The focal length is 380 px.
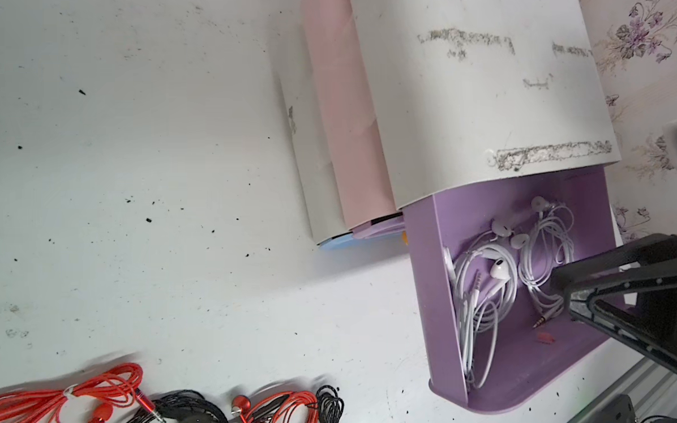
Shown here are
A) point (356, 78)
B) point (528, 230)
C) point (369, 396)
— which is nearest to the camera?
point (356, 78)

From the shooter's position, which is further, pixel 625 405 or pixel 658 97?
pixel 658 97

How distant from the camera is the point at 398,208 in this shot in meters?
0.249

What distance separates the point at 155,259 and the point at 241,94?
0.558 feet

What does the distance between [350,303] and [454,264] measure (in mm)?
154

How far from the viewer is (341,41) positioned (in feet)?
0.945

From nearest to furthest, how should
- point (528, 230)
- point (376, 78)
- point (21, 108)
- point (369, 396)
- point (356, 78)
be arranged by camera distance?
point (376, 78) < point (356, 78) < point (528, 230) < point (21, 108) < point (369, 396)

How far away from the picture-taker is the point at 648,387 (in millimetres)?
567

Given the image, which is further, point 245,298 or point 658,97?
point 658,97

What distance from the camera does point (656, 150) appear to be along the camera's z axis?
632 millimetres

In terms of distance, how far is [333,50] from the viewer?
29.9cm

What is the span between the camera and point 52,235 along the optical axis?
0.321 meters

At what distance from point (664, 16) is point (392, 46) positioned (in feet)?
2.283

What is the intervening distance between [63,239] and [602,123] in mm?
421

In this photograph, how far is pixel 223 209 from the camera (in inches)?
14.72

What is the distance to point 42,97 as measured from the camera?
342 mm

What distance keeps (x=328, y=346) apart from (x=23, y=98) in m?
0.312

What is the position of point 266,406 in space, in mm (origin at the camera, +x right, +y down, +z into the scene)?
(-58, 155, 335)

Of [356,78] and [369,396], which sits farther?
[369,396]

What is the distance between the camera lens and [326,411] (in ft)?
1.148

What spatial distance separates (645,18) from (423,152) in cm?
71.8

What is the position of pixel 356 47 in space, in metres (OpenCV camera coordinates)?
(0.015, -0.108, 0.273)

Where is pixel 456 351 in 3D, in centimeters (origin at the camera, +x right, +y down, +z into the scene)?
(7.0, 7.7, 21.5)
